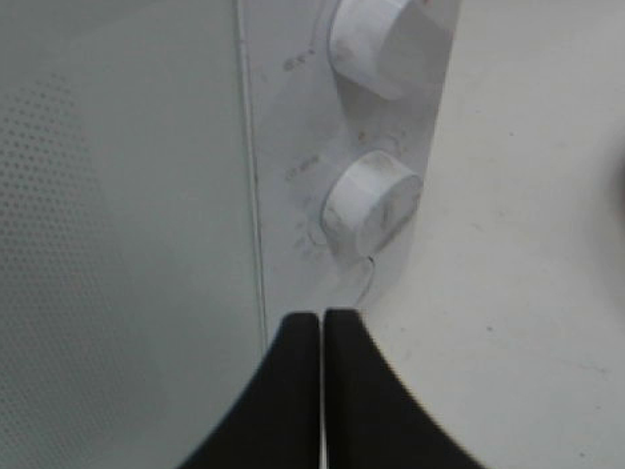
Q: Can you tell how far the spot at pixel (x=381, y=407) is from the camera, in cm? Answer in a sentence.
A: The picture puts the spot at pixel (x=381, y=407) at a depth of 8.7 centimetres.
Q: Can you tell how far the dial at pixel (x=371, y=207) is from the camera, in cm? Answer in a sentence.
A: The picture puts the dial at pixel (x=371, y=207) at a depth of 23.8 centimetres.
Q: Can you tell how far the spot at pixel (x=200, y=211) is from the camera, in cm? Answer in a sentence.
A: The picture puts the spot at pixel (x=200, y=211) at a depth of 19.1 centimetres.
Q: Can you tell how far the spot at pixel (x=256, y=287) is from the camera, in cm? Answer in a sentence.
A: The picture puts the spot at pixel (x=256, y=287) at a depth of 24.1 centimetres.
Q: Can you tell how far the spot at pixel (x=5, y=159) is from the camera, in cm? Answer in a sentence.
A: The picture puts the spot at pixel (x=5, y=159) at a depth of 13.3 centimetres.
